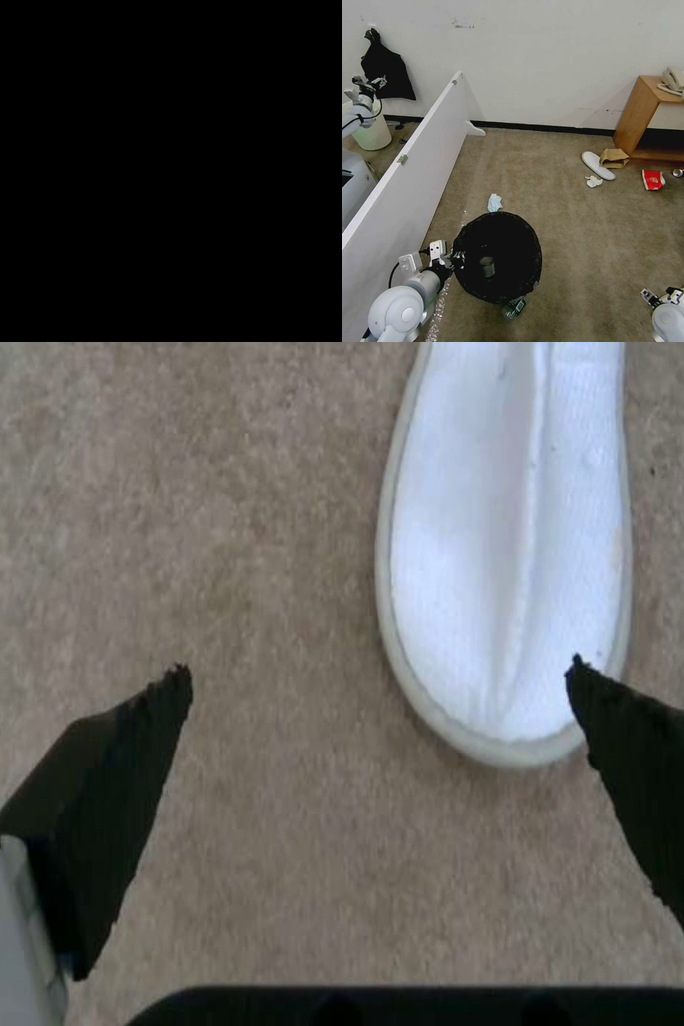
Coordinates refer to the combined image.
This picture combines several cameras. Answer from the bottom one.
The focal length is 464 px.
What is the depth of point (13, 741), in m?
0.205
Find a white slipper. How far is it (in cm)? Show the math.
Location: (510, 531)
Endpoints: (375, 555), (631, 555)
Size in the image = 631 - 375 = 256 px
Real size ≈ 11.8 cm
Depth = focal length × real size / size in the image = 464 × 11.8 / 256 = 21.4 cm
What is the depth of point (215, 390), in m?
0.232
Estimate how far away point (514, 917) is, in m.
0.202
